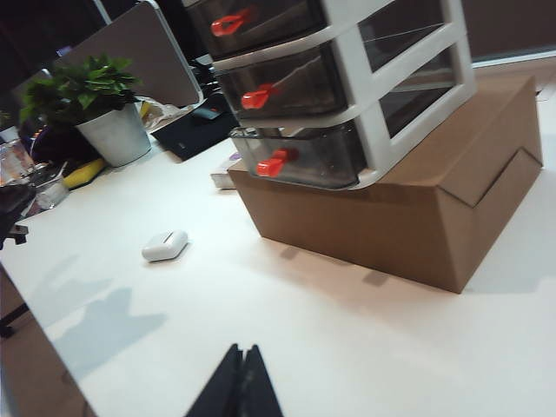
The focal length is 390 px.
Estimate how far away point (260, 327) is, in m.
0.33
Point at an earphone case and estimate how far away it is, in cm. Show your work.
Pixel: (166, 246)
Opposite edges: (141, 250), (188, 242)
Size in the image = sqrt((188 - 141)^2 + (250 - 242)^2) = 48 px
Real size ≈ 5.8 cm
Distance = focal length * real size / size in the image = 390 * 5.8 / 48 = 47.1 cm
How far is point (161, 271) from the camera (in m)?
0.48
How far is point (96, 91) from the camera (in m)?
0.92
